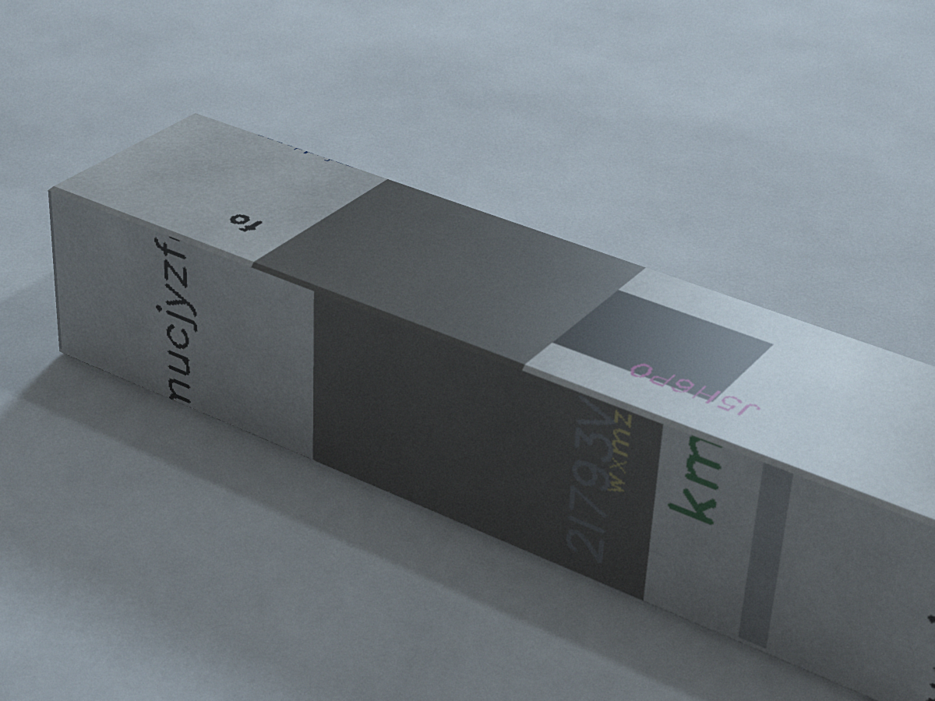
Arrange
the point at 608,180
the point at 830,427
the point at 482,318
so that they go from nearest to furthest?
1. the point at 830,427
2. the point at 482,318
3. the point at 608,180

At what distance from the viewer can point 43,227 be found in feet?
1.497

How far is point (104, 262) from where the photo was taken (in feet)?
1.285

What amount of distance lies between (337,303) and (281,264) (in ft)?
0.050

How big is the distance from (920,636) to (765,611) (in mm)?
27

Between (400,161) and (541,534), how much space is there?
0.519 ft

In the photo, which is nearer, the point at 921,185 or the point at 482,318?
the point at 482,318

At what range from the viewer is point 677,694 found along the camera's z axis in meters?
0.332

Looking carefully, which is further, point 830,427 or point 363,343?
point 363,343

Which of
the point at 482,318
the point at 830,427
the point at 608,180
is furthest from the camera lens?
the point at 608,180

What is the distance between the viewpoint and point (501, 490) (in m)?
0.358

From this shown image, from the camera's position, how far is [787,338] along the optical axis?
35.5 cm

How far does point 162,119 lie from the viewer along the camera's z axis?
506 mm

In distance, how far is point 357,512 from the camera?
370 mm

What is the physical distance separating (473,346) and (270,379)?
0.161 ft

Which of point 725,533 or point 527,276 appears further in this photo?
point 527,276

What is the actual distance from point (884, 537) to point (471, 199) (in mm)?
184

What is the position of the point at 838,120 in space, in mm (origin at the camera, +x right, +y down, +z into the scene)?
(95, -59, 524)

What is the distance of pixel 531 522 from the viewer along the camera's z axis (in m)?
0.358

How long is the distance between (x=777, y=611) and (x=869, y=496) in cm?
3.0

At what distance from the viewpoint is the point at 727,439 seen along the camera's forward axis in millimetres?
327

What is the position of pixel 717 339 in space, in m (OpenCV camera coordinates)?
(0.043, -0.002, 0.354)

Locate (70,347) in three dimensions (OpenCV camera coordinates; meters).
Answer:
(-0.079, -0.001, 0.408)
